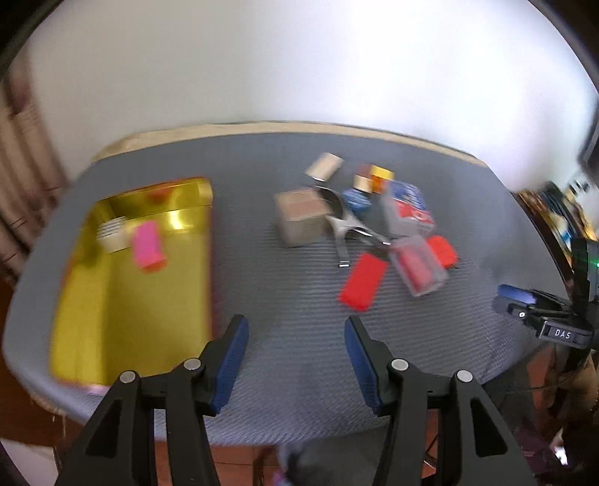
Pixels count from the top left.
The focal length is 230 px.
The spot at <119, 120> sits 40 cm from the camera.
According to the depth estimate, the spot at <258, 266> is 25 cm from the camera.
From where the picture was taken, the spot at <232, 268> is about 24 cm away.
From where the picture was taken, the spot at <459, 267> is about 26 cm away.
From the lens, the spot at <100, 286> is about 21 cm away.
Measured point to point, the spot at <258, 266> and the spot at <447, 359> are 23 cm apart.
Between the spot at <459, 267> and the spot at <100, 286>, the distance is 47 cm.
